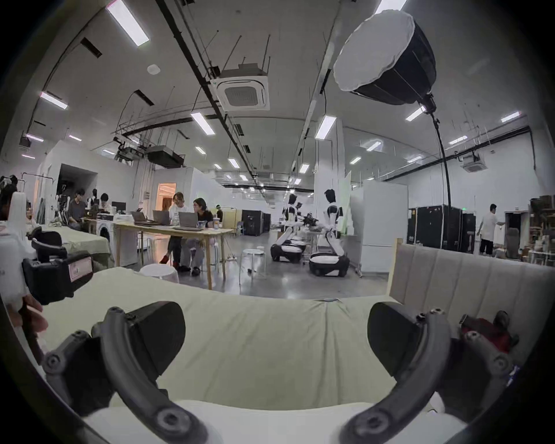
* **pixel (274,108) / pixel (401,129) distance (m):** 5.17
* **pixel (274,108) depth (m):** 5.10
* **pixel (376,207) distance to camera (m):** 2.65
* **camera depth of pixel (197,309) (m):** 0.64
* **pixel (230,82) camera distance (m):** 2.10
